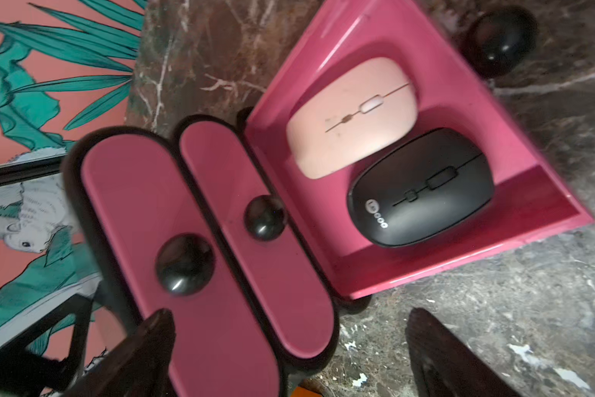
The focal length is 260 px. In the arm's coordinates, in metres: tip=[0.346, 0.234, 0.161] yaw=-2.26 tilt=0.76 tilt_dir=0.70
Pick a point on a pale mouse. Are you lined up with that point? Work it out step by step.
Pale mouse: pixel (358, 115)
Where the gripper would land, going straight down: (403, 212)
Offset right in the picture ~ -0.041 m
Offset up in the picture ~ 0.056 m
Picture right, in the arm's axes = (cos(yaw), sin(yaw)) = (cos(-2.26), sin(-2.26)) = (-0.636, -0.772)
Picture up, in the arm's axes = (-sin(yaw), cos(yaw)) = (0.772, -0.636)
Move = offset right * picture right + offset up * picture up = -0.041 * (-0.636, -0.772) + 0.056 * (0.772, -0.636) = (0.069, -0.004) m
Goal = tip + move = (0.346, 0.234) + (0.069, -0.004) = (0.415, 0.230) m
Length of the move = sqrt(0.069**2 + (-0.004)**2) = 0.069 m
Lined up (within 0.02 m)? 0.069 >= 0.02, so no
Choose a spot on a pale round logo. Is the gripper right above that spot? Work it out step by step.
Pale round logo: pixel (371, 204)
Where the gripper would land, going straight down: (403, 212)
Offset right in the picture ~ -0.021 m
Offset up in the picture ~ 0.000 m
Picture right, in the arm's axes = (cos(yaw), sin(yaw)) = (cos(-2.26), sin(-2.26)) = (-0.636, -0.772)
Picture up, in the arm's axes = (-sin(yaw), cos(yaw)) = (0.772, -0.636)
Move = offset right * picture right + offset up * picture up = -0.021 * (-0.636, -0.772) + 0.000 * (0.772, -0.636) = (0.013, 0.016) m
Goal = tip + move = (0.346, 0.234) + (0.013, 0.016) = (0.359, 0.250) m
Length of the move = sqrt(0.013**2 + 0.016**2) = 0.021 m
Lined up (within 0.02 m)? 0.021 >= 0.02, so no
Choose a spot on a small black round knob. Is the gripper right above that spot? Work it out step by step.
Small black round knob: pixel (185, 260)
Where the gripper would land, going straight down: (403, 212)
Offset right in the picture ~ -0.064 m
Offset up in the picture ~ -0.003 m
Picture right, in the arm's axes = (cos(yaw), sin(yaw)) = (cos(-2.26), sin(-2.26)) = (-0.636, -0.772)
Picture up, in the arm's axes = (-sin(yaw), cos(yaw)) = (0.772, -0.636)
Move = offset right * picture right + offset up * picture up = -0.064 * (-0.636, -0.772) + (-0.003) * (0.772, -0.636) = (0.038, 0.051) m
Goal = tip + move = (0.346, 0.234) + (0.038, 0.051) = (0.384, 0.285) m
Length of the move = sqrt(0.038**2 + 0.051**2) = 0.064 m
Lined up (within 0.02 m)? 0.064 >= 0.02, so no
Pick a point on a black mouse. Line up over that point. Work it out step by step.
Black mouse: pixel (427, 185)
Where the gripper would land, going straight down: (403, 212)
Offset right in the picture ~ 0.010 m
Offset up in the picture ~ 0.020 m
Picture right, in the arm's axes = (cos(yaw), sin(yaw)) = (cos(-2.26), sin(-2.26)) = (-0.636, -0.772)
Picture up, in the arm's axes = (-sin(yaw), cos(yaw)) = (0.772, -0.636)
Move = offset right * picture right + offset up * picture up = 0.010 * (-0.636, -0.772) + 0.020 * (0.772, -0.636) = (0.009, -0.020) m
Goal = tip + move = (0.346, 0.234) + (0.009, -0.020) = (0.355, 0.214) m
Length of the move = sqrt(0.009**2 + (-0.020)**2) = 0.022 m
Lined up before moving (within 0.02 m)? 0.022 >= 0.02, so no
